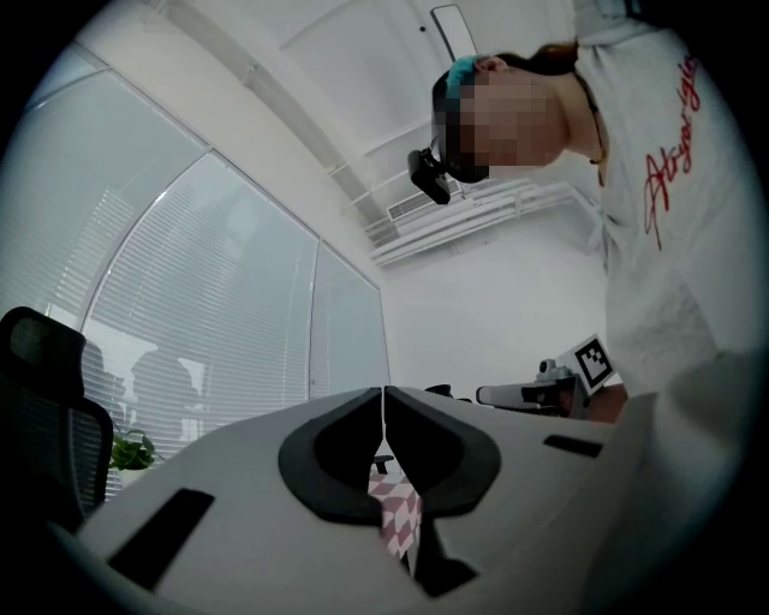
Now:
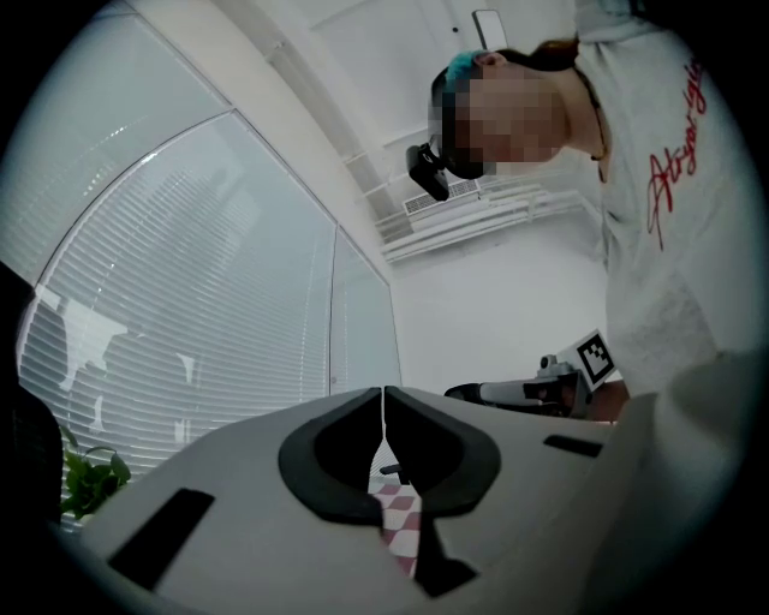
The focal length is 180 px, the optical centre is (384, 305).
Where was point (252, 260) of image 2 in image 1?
[239, 287]
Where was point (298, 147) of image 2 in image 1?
[278, 170]
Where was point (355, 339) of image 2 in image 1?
[337, 344]
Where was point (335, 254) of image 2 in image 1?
[318, 268]
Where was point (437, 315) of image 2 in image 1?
[426, 316]
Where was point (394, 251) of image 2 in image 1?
[384, 255]
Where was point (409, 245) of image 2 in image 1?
[397, 248]
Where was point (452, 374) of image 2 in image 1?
[438, 373]
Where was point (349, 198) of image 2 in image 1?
[334, 209]
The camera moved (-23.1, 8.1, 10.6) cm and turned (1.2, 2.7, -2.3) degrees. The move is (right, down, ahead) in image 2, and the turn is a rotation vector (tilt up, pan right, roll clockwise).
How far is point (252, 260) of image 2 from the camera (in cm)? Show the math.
Same point in image 1: (239, 287)
Lens distortion: too large to triangulate
Depth by eye ≈ 63.4 cm
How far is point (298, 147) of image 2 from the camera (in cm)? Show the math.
Same point in image 1: (278, 170)
Lens distortion: too large to triangulate
Depth by eye ≈ 105.0 cm
